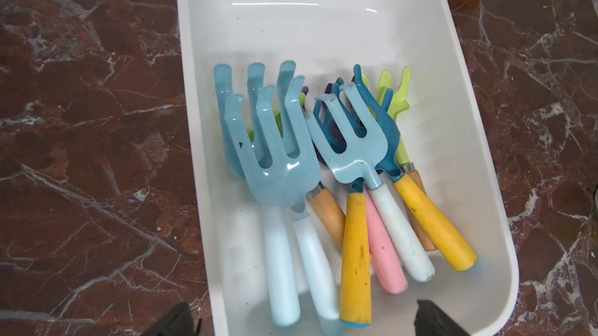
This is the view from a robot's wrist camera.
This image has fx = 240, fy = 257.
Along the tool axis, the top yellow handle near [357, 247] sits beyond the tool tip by 9cm.
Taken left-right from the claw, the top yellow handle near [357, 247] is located 5cm to the right.
